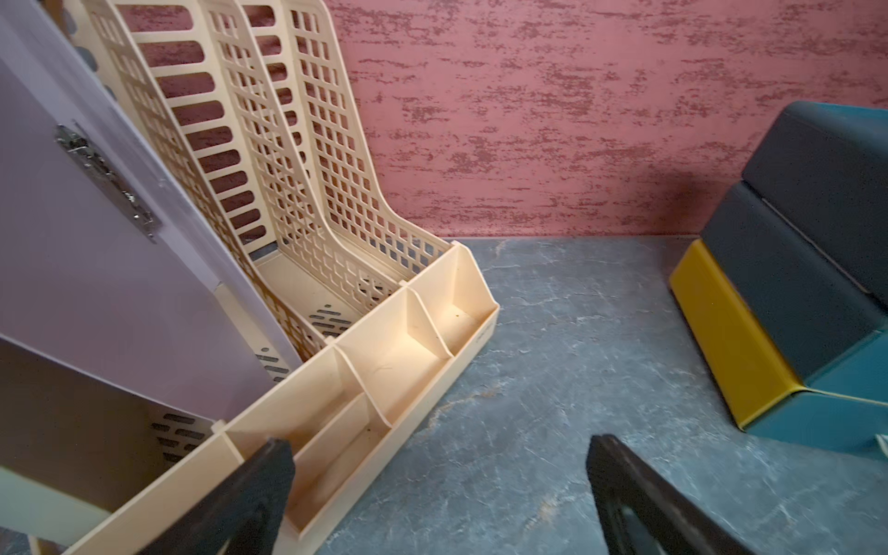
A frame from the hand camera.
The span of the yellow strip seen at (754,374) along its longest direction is 18.8 cm.
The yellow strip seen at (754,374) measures 6.6 cm across.
